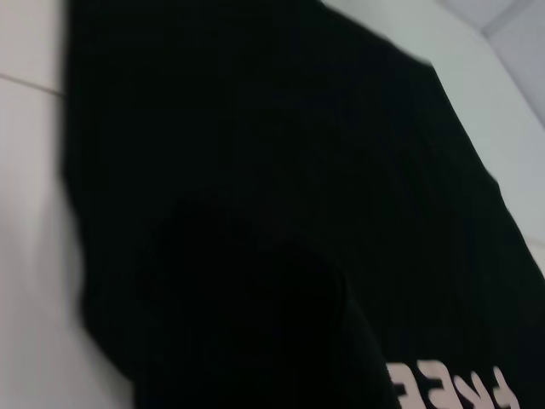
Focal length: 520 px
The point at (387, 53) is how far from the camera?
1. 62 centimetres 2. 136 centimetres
1. 62 centimetres
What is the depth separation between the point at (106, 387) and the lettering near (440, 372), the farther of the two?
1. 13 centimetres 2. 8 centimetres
1. 13 centimetres
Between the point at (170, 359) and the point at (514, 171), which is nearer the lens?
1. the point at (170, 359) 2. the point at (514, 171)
1. the point at (170, 359)
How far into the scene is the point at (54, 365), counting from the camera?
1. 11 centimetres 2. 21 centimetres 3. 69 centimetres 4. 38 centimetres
2. 21 centimetres
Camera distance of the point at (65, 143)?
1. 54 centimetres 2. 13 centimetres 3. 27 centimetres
3. 27 centimetres
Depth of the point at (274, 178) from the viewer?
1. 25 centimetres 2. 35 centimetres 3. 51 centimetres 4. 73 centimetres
2. 35 centimetres
